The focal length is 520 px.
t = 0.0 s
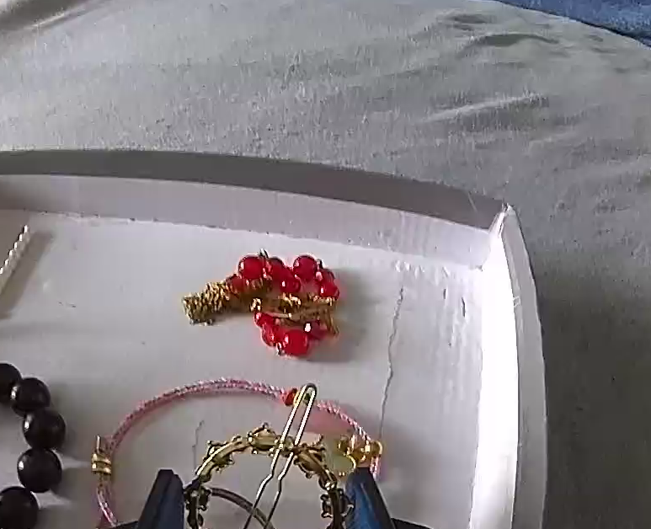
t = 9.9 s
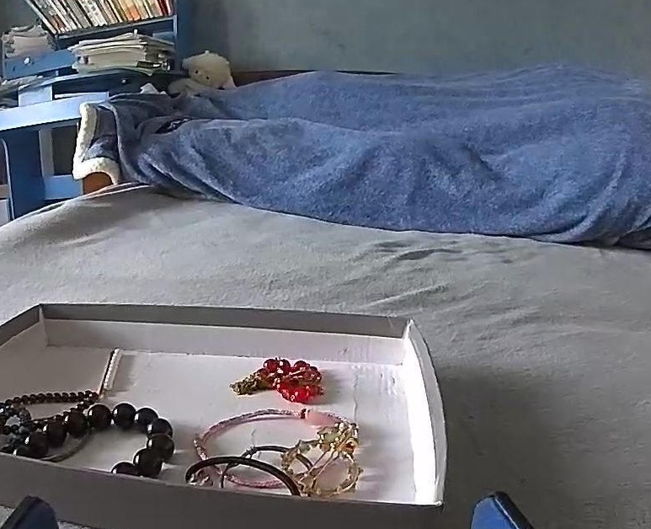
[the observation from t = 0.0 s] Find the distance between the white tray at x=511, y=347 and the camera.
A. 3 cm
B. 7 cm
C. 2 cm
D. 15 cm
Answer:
D. 15 cm
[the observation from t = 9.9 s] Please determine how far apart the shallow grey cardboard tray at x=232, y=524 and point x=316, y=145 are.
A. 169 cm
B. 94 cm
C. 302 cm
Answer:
B. 94 cm
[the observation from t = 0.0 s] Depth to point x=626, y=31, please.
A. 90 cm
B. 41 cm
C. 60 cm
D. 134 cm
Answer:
C. 60 cm
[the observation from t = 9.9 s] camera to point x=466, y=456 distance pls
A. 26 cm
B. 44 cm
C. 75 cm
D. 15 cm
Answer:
A. 26 cm
